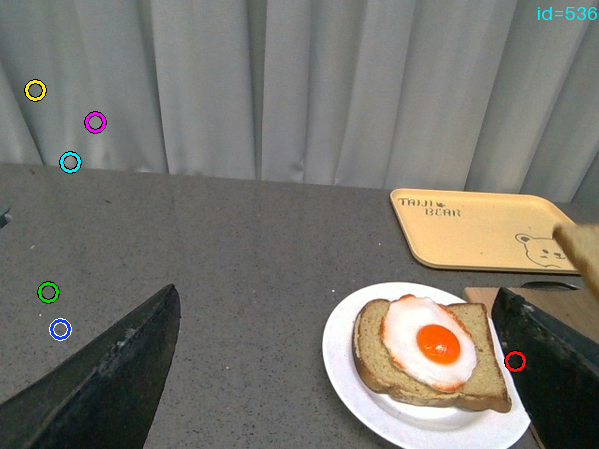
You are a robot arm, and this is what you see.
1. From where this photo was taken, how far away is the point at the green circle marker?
around 45.2 cm
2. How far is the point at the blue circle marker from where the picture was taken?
around 40.7 cm
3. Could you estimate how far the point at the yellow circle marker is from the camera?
around 67.2 cm
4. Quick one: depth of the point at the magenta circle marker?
around 70.2 cm
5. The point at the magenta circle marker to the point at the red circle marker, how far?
around 78.9 cm
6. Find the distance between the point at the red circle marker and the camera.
around 8.8 cm
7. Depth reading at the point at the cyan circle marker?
around 75.3 cm
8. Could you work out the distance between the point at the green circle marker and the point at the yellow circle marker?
around 43.3 cm
